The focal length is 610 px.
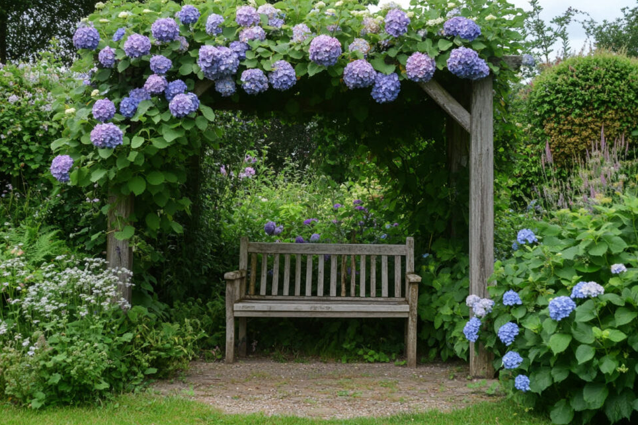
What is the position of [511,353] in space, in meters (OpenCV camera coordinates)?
(1.04, 0.76, 3.27)

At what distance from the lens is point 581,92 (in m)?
7.32

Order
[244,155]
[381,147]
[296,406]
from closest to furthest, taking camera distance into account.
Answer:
[296,406] < [381,147] < [244,155]

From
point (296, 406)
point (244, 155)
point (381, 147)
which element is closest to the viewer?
point (296, 406)

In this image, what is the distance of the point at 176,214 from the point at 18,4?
39.8 ft

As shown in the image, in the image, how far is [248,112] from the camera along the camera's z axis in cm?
540

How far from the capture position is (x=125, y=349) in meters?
3.90

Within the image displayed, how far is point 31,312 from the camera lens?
3.94 meters

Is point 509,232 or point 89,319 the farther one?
point 509,232

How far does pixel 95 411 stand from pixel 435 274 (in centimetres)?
280

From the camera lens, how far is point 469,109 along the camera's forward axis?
4569 mm

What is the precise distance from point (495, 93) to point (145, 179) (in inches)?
105

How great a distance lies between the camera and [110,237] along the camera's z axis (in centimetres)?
422

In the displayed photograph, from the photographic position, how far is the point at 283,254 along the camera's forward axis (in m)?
5.46

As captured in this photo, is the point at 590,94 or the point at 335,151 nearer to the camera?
the point at 335,151

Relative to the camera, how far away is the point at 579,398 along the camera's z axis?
3.07m

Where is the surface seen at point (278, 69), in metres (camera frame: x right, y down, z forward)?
(-0.26, -0.92, 3.88)

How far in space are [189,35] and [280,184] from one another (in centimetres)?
405

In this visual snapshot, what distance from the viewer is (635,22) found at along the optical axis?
23.0m

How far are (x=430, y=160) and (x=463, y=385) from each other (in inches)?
79.4

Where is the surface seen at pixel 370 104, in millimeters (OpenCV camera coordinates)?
(441, -921, 5174)

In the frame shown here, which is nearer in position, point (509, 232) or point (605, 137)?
point (509, 232)

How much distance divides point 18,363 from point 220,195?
3.00 metres
